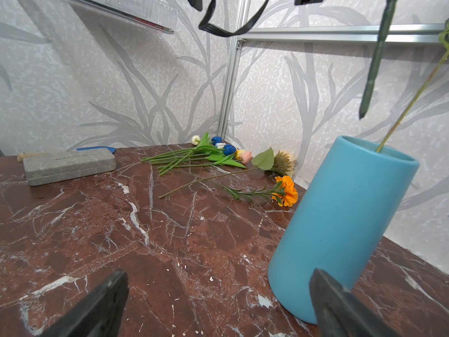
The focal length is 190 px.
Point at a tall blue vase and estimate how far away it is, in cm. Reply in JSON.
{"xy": [350, 202], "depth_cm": 18.6}
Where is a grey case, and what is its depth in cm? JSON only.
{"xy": [48, 167], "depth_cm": 38.5}
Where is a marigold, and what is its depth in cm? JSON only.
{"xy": [290, 199], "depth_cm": 47.1}
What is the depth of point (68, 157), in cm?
42.9
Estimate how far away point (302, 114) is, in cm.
60.9
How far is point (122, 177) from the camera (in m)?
0.462
